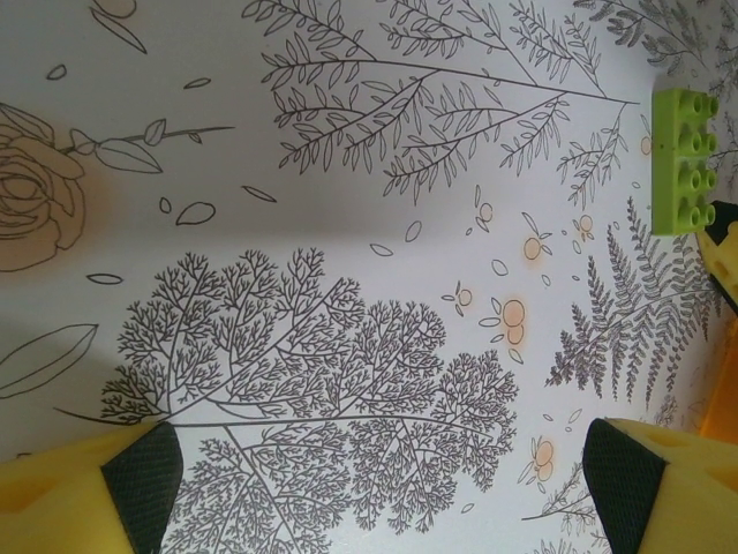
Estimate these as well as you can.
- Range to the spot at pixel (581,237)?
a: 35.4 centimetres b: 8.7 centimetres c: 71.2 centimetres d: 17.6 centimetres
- d
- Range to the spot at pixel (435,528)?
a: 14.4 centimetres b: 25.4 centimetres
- a
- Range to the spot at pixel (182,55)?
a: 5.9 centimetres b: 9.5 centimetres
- b
